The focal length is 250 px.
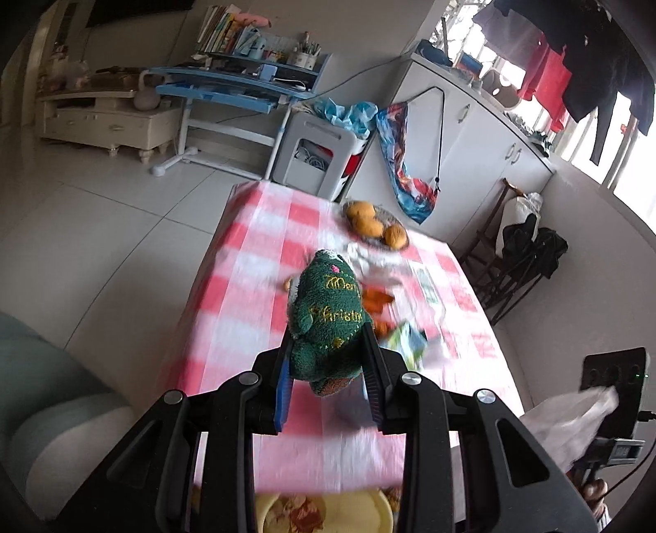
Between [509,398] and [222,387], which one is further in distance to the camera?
[509,398]

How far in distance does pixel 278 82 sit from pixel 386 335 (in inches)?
47.65

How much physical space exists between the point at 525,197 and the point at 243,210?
1.595 meters

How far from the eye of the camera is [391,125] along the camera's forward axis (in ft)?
3.513

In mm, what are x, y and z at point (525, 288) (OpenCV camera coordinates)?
(1135, 124, 1128)

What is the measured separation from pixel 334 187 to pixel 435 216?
65.0 centimetres

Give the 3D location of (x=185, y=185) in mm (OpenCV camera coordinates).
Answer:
(-721, -413, 1095)

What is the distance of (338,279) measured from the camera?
12.0 centimetres

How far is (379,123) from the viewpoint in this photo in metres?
1.063

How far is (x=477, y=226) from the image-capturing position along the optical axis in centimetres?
144.4

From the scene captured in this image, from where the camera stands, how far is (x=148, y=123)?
92.0 centimetres

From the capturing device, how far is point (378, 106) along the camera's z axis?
119.2 centimetres

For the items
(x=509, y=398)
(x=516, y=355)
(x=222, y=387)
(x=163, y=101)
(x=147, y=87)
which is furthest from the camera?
(x=516, y=355)

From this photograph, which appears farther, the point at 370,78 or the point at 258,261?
the point at 370,78

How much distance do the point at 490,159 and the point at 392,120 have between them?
2.090ft

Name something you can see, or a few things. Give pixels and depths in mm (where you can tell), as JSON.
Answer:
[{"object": "cream TV cabinet", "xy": [106, 118]}, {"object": "blue-and-white study desk", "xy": [232, 87], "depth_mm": 833}, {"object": "tabletop", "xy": [245, 254], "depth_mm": 318}, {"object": "checked table", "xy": [245, 287], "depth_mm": 282}, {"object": "dark folding chair", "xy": [509, 262], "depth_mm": 1063}]

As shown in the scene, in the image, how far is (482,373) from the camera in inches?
12.61

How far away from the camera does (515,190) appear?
1.197 m
